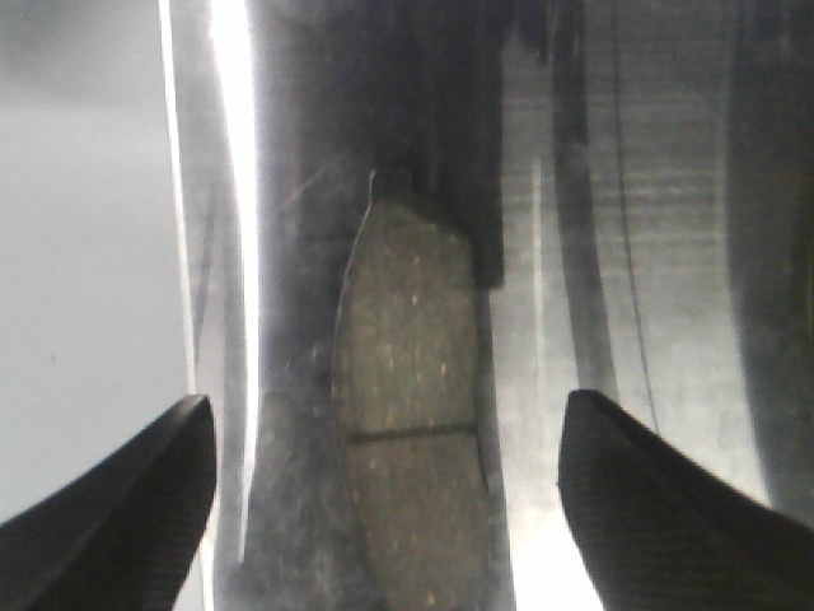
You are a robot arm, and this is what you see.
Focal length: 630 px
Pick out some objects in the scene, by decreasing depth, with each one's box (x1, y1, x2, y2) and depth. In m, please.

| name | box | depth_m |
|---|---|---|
| clear plastic container | [163, 0, 814, 611] | 0.155 |
| brown oval object | [333, 196, 488, 610] | 0.151 |

